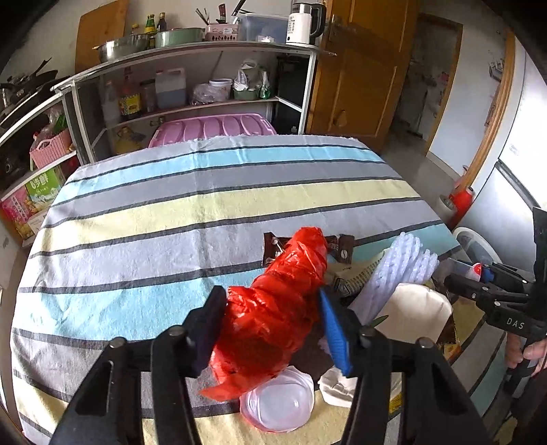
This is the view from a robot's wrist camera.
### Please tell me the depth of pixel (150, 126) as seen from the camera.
868 mm

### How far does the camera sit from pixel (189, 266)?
161 mm

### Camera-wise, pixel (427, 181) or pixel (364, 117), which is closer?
pixel (364, 117)

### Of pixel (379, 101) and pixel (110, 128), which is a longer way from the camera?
pixel (379, 101)

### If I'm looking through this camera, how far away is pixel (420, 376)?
46 mm

